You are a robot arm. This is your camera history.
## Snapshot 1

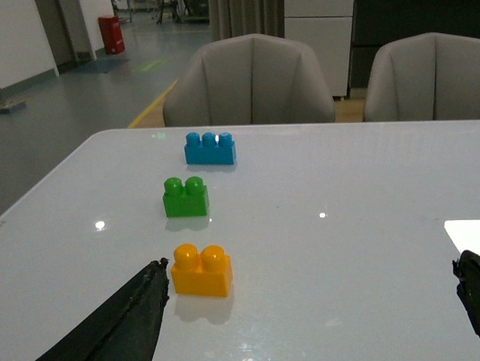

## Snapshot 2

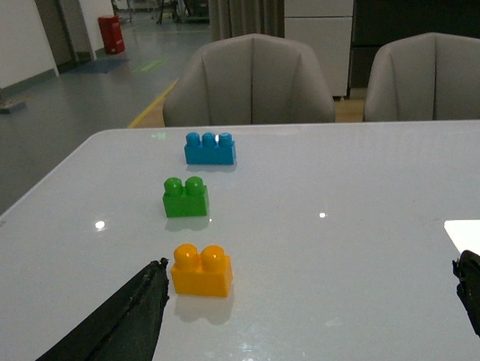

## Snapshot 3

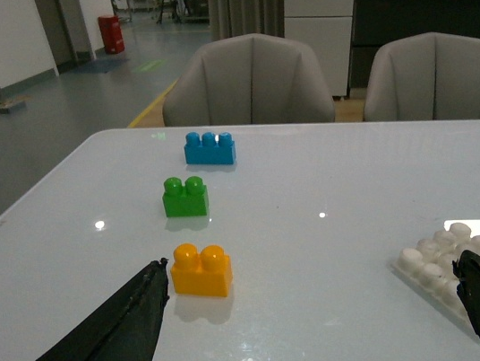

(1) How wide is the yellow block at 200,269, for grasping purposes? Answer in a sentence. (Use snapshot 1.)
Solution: A grasp on the yellow block at 200,269 requires a jaw opening of about 6.9 centimeters.
